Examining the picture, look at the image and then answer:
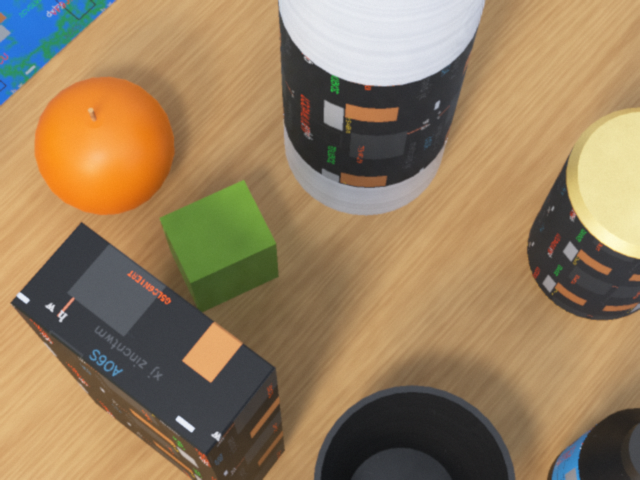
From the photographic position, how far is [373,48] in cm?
46.2

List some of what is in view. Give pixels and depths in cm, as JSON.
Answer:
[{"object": "block", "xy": [221, 246], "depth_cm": 57.4}]

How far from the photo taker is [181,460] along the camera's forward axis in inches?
20.46

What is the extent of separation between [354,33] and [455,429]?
7.85 inches

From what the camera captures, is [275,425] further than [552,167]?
No

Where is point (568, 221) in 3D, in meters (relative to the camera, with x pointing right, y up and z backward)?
(0.114, 0.008, -0.540)

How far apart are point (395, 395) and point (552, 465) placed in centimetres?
11.0

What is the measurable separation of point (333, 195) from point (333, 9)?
188 mm

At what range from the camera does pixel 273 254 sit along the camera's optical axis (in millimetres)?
588

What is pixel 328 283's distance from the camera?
2.050ft

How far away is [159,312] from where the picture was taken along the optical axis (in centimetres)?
42.5

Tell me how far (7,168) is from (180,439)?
0.275 m

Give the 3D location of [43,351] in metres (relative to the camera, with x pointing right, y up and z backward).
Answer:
(-0.143, -0.058, -0.611)

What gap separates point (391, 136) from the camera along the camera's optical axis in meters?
0.541

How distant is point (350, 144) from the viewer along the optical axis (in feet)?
1.811

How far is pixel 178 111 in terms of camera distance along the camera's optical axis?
65.7 cm

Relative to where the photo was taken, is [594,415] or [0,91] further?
[0,91]

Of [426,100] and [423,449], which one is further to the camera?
[423,449]
